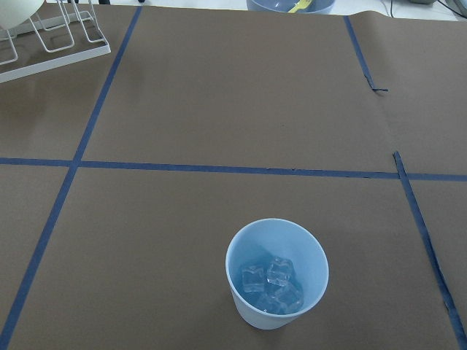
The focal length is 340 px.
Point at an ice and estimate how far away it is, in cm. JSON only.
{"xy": [279, 273], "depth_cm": 30.5}
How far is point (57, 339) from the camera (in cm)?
29.4
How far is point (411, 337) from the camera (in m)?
0.303
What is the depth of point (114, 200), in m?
0.384
